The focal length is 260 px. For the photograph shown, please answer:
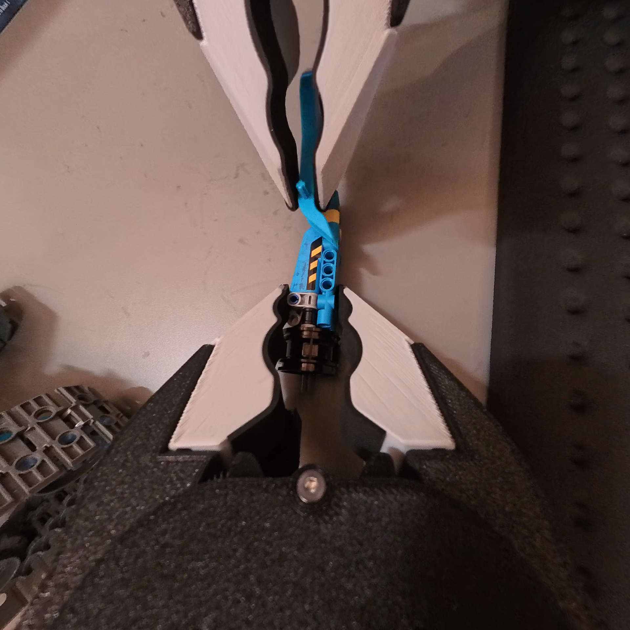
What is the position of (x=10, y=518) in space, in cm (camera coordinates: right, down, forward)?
(-15.0, 10.0, 13.0)

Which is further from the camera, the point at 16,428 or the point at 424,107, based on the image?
the point at 424,107

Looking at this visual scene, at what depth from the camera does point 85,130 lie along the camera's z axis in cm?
20.7

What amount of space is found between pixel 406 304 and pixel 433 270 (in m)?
0.026

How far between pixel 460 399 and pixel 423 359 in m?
0.017

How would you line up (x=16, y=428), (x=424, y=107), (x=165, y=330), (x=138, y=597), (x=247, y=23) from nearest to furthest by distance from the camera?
(x=138, y=597) → (x=247, y=23) → (x=16, y=428) → (x=165, y=330) → (x=424, y=107)

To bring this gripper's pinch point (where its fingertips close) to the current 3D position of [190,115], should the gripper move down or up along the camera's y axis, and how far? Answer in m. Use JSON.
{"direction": "up", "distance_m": 0.138}

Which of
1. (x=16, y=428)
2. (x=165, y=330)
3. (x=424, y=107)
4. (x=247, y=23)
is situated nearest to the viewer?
(x=247, y=23)

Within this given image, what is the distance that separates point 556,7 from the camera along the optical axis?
0.171 meters

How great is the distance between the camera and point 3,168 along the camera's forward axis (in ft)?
0.671

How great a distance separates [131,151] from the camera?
198mm

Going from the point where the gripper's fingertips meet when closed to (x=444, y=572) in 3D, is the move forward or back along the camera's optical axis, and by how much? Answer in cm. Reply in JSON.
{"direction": "back", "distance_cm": 11.1}

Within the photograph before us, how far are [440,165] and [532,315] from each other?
109 millimetres

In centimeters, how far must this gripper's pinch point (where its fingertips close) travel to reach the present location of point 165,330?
9.4

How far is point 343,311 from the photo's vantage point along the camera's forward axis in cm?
12.3

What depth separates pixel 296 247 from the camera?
166 mm

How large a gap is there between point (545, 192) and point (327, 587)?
7.48 inches

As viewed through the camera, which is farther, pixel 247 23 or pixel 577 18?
pixel 577 18

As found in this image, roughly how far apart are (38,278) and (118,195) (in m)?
0.077

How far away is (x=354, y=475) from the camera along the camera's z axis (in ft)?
0.431

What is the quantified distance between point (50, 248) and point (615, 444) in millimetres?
329

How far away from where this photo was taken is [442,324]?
0.146 m

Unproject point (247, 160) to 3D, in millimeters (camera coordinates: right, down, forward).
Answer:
(-47, -109, 186)

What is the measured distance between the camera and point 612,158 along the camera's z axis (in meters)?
0.140

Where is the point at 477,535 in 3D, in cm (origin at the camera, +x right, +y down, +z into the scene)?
(2.8, 3.8, 4.5)

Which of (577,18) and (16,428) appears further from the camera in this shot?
(577,18)

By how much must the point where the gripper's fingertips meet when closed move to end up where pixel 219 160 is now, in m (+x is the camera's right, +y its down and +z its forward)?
(-0.068, -0.096, 0.036)
